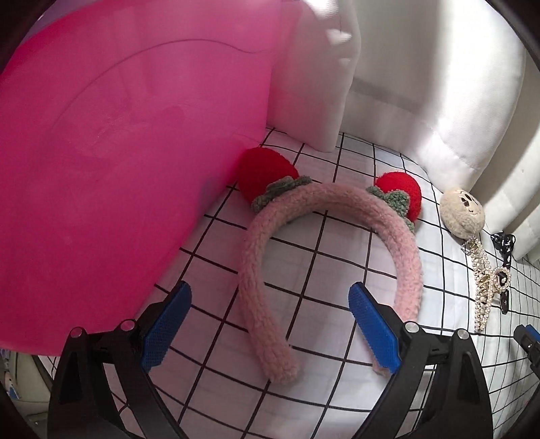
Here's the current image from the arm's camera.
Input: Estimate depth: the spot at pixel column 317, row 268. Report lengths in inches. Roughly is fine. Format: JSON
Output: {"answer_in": 6}
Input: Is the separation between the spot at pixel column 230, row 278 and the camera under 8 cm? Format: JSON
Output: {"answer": false}
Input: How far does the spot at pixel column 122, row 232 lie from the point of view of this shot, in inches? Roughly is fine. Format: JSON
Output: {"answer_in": 4}
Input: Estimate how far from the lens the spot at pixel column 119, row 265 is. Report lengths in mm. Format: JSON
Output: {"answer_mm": 98}
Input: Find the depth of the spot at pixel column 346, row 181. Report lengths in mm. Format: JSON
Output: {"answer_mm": 213}
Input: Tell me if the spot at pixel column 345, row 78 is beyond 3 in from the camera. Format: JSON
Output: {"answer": true}
